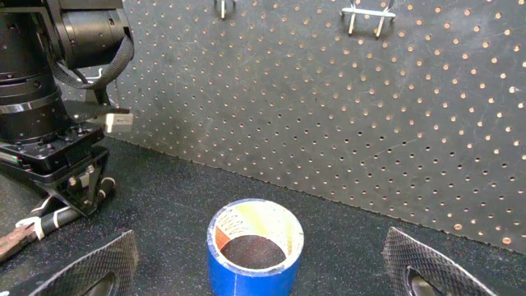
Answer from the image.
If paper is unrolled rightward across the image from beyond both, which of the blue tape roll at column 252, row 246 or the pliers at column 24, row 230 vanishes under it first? the pliers
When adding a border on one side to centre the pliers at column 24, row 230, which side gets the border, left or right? left
